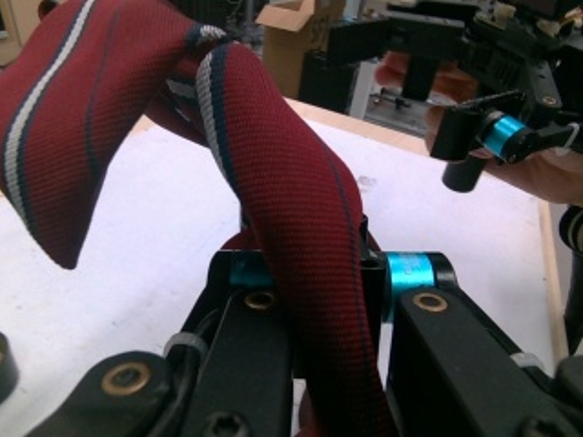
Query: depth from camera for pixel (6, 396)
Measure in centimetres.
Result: ~22.8 centimeters.
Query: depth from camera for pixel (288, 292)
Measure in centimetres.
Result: ~7.3 centimeters.
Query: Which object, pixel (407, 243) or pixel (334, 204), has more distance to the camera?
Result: Pixel (407, 243).
